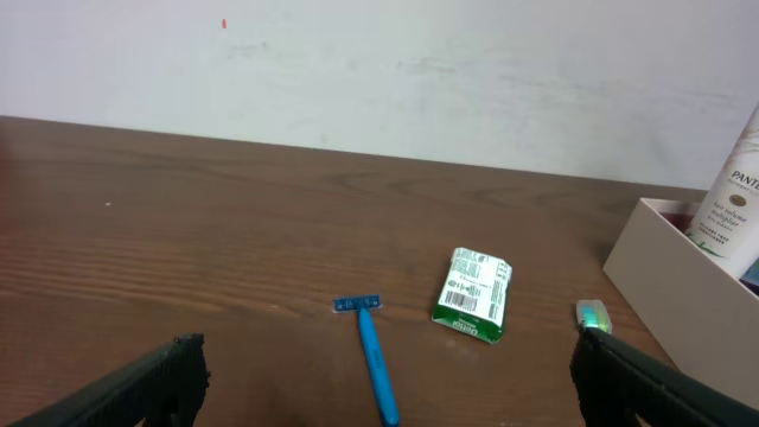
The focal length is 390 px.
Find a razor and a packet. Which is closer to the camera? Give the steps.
Razor: at (374, 361), depth ≈ 27.3 cm
Packet: at (477, 291), depth ≈ 32.9 cm
Compare the depths: 27.3 < 32.9
Closer to the camera: razor
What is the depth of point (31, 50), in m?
0.54
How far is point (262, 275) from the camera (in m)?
0.36
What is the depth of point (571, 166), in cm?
63.7
